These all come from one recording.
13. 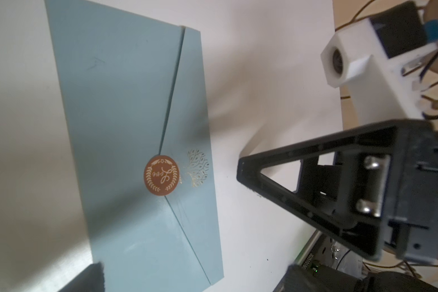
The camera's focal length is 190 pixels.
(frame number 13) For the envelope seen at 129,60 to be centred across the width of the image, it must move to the right.
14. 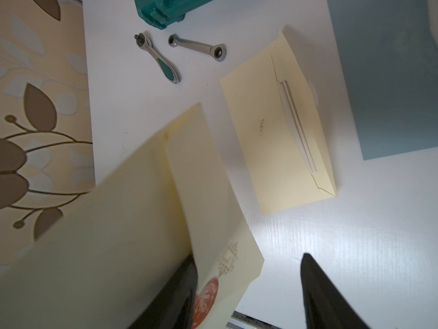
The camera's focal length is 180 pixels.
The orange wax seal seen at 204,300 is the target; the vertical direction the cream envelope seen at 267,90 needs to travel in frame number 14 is down.
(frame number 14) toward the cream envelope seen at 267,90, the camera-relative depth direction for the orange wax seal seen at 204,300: farther
